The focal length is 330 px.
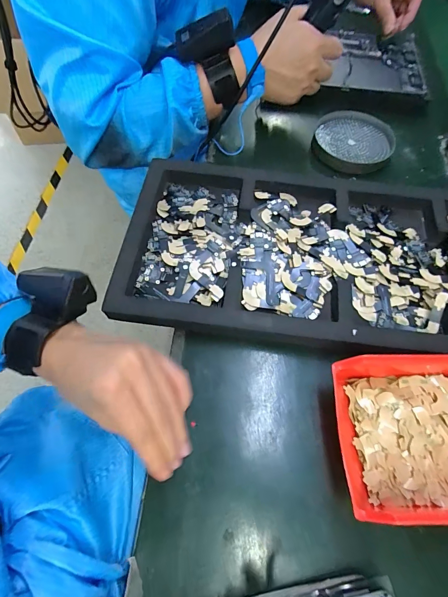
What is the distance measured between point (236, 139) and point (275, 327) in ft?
1.056

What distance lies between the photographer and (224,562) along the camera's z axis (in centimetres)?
26.4

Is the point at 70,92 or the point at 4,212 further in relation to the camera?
the point at 4,212

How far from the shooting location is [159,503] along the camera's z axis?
0.283 metres

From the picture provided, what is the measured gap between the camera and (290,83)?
1.418 feet

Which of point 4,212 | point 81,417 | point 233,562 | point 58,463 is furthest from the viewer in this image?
point 4,212

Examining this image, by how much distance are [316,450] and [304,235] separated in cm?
23.2

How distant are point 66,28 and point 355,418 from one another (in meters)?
0.495

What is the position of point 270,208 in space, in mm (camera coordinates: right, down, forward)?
(58, -113, 414)

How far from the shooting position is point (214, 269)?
36.8cm

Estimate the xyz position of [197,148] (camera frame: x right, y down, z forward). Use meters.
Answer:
(-0.040, -0.224, 0.493)

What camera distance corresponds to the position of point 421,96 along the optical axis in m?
0.506

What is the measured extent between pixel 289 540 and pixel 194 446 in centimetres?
10.7

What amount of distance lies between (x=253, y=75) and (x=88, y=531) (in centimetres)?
55.2

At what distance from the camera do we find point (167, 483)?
0.290 meters

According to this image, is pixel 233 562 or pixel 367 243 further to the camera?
pixel 367 243

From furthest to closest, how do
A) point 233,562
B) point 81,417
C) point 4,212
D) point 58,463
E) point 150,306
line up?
point 4,212 → point 81,417 → point 58,463 → point 150,306 → point 233,562

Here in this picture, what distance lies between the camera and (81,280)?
283 millimetres

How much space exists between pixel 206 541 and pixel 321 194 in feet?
1.266

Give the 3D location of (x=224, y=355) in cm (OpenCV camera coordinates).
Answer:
(0.1, 5.9, 34.1)

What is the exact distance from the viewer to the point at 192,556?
10.50 inches

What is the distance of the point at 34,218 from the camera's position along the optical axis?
51.84 inches

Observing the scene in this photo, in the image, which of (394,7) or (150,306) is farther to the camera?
(394,7)
